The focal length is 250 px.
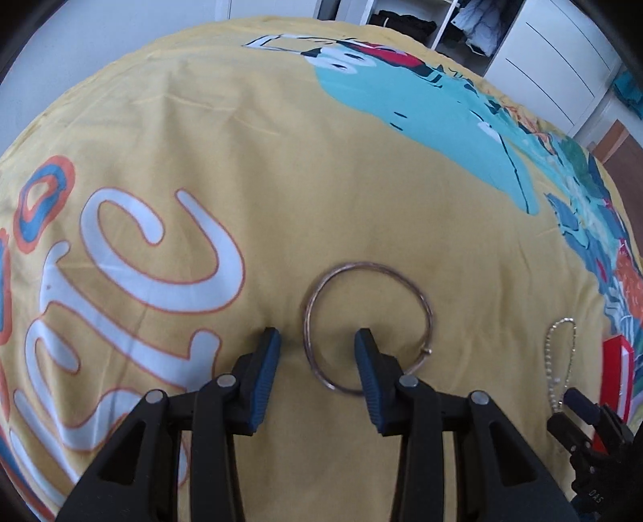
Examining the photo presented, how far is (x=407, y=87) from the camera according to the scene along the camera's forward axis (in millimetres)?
248

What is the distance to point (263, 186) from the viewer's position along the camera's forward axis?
12.6cm

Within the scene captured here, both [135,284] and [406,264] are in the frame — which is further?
[406,264]

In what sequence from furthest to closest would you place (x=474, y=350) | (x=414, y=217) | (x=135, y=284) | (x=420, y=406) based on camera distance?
(x=414, y=217)
(x=474, y=350)
(x=135, y=284)
(x=420, y=406)

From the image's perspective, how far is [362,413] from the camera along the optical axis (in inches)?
3.69

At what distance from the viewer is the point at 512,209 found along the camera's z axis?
0.17 m

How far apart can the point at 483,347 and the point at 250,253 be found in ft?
0.45

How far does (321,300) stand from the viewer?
11.2 centimetres

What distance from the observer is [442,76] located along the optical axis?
13.23 inches

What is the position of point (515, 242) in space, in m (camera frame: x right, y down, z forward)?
(0.162, -0.023, 0.154)

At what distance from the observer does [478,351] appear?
114 millimetres

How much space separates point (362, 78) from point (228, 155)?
216mm

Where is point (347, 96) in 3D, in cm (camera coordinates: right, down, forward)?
(2.7, -16.5, 19.1)

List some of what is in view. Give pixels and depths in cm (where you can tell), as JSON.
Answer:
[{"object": "red box", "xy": [615, 373]}, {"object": "thin metal bangle", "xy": [420, 296]}, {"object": "beaded necklace", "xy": [556, 361]}, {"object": "yellow printed bedspread", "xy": [281, 160], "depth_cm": 13.8}]

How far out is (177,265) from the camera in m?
0.10

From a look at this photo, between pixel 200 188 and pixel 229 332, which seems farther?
pixel 200 188

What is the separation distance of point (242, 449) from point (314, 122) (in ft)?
0.66

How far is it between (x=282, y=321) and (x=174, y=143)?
128 millimetres
